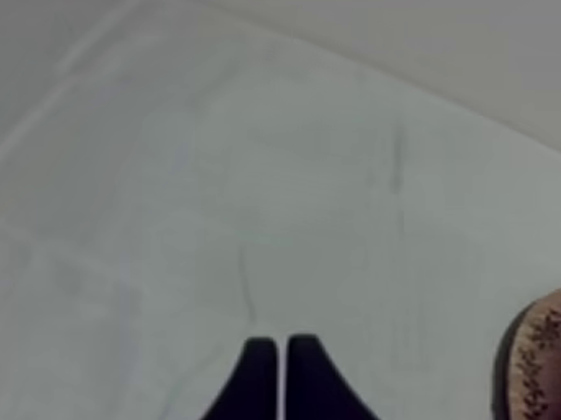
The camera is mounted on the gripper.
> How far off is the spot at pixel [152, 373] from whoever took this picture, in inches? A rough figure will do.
The spot at pixel [152, 373] lies at roughly 13 in from the camera.
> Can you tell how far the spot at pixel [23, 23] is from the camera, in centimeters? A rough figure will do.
The camera is separated from the spot at pixel [23, 23] by 55 cm.
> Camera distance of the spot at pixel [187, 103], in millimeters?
The spot at pixel [187, 103] appears at a camera distance of 520 mm.
